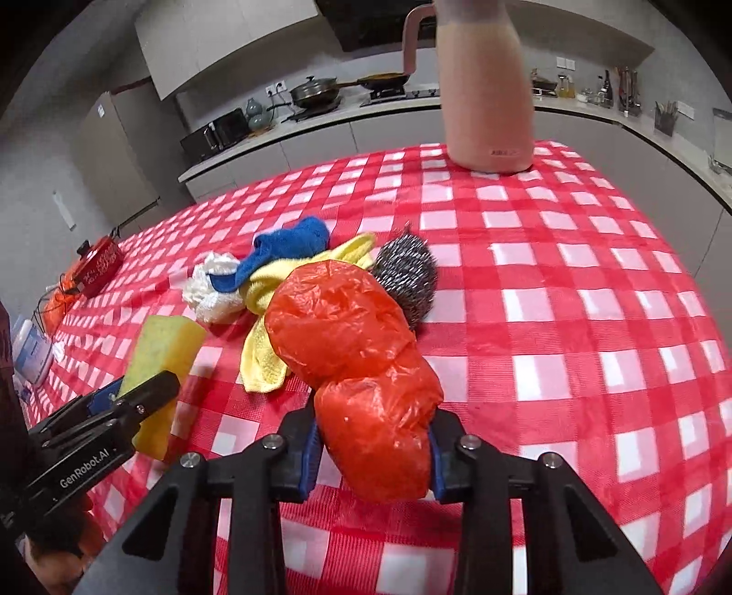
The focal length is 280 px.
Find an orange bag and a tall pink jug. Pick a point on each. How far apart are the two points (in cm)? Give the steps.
Orange bag: pixel (334, 325), depth ≈ 9.7 cm
Tall pink jug: pixel (469, 108), depth ≈ 25.3 cm
Gap in the image plane ≈ 28.3 cm
Depth gap = 25.3 - 9.7 = 15.6 cm
Straight-line distance = sqrt(gap in the image plane^2 + depth gap^2) = sqrt(28.3^2 + 15.6^2) = 32.3 cm
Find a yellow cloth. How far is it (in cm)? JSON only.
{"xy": [263, 370], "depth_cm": 17.3}
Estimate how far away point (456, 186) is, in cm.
29.7
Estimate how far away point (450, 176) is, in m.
0.32
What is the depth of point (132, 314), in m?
0.31
